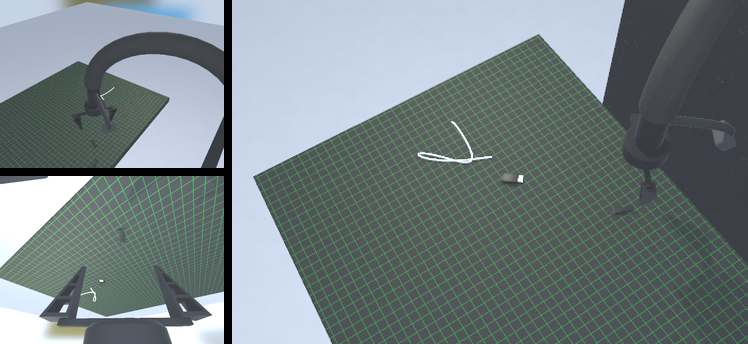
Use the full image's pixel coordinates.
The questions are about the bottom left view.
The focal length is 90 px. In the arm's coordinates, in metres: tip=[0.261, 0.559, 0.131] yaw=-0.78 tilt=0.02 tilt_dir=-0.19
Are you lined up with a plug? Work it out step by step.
Plug: at (121, 236)
Where the gripper would land: (115, 233)
Offset right in the picture ~ 0.013 m
Offset up in the picture ~ -0.004 m
Picture right, in the arm's axes = (cos(yaw), sin(yaw)) = (cos(-0.78), sin(-0.78)) = (0.711, -0.703)
Picture up, in the arm's axes = (-sin(yaw), cos(yaw)) = (0.703, 0.711)
Move = offset right * picture right + offset up * picture up = 0.013 * (0.711, -0.703) + (-0.004) * (0.703, 0.711) = (0.006, -0.012) m
Target = tip + move = (0.261, 0.559) + (0.006, -0.012) = (0.267, 0.547) m
Distance to move = sqrt(0.006**2 + (-0.012)**2) = 0.013 m
Lined up (within 0.02 m)? 0.013 < 0.02, so yes
